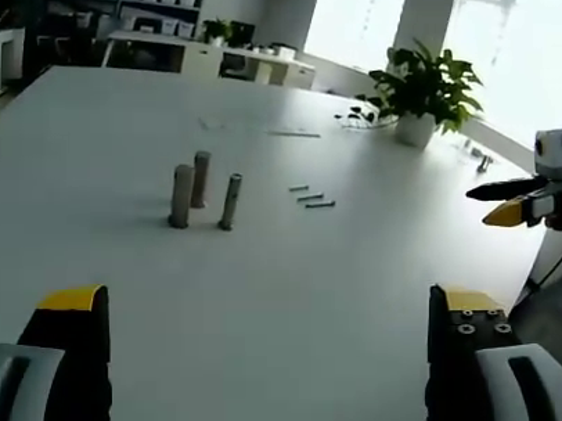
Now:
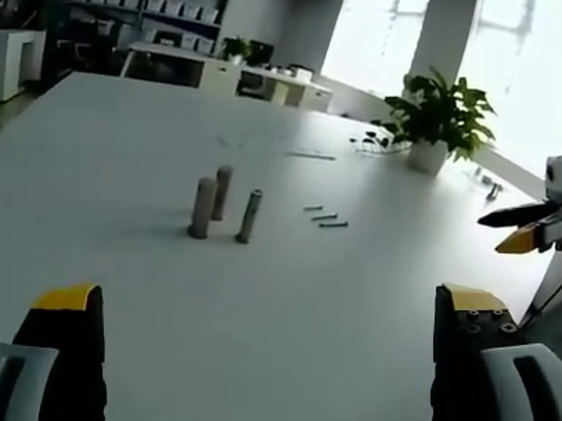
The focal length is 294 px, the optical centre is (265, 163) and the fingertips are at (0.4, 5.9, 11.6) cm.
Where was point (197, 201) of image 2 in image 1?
[175, 189]
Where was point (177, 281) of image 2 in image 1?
[162, 275]
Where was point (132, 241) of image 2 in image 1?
[114, 235]
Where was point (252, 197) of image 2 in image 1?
[232, 181]
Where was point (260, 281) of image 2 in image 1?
[246, 269]
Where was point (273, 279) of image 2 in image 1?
[259, 266]
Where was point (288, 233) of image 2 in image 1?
[274, 216]
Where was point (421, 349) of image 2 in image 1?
[415, 330]
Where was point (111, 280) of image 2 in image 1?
[105, 276]
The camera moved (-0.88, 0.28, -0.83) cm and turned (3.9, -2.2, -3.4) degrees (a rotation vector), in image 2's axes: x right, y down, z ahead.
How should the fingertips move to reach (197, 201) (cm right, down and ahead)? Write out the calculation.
Same point in image 1: (175, 189)
Lens distortion: too large to triangulate
Depth ≈ 29.7 cm
Right of the camera = (x − centre x) × depth ÷ focal length = (197 − 265) × 29.7 ÷ 294 = -6.9 cm
Down from the camera = (y − centre y) × depth ÷ focal length = (201 − 163) × 29.7 ÷ 294 = 3.8 cm
Offset = (right, down, depth) − fingertips = (-6.9, 3.8, 29.7) − (0.4, 5.9, 11.6) = (-7.3, -2.1, 18.1) cm
If I closed now, would that point be between the fingertips? no
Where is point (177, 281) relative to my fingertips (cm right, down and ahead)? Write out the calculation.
Same point in image 1: (162, 275)
Lens distortion: too large to triangulate
Depth ≈ 24.1 cm
Right of the camera ≈ -7.9 cm
Down from the camera ≈ 10.7 cm
Offset = (right, down, depth) − fingertips = (-7.9, 10.7, 24.1) − (0.4, 5.9, 11.6) = (-8.3, 4.8, 12.5) cm
If I closed now, would that point be between the fingertips? no
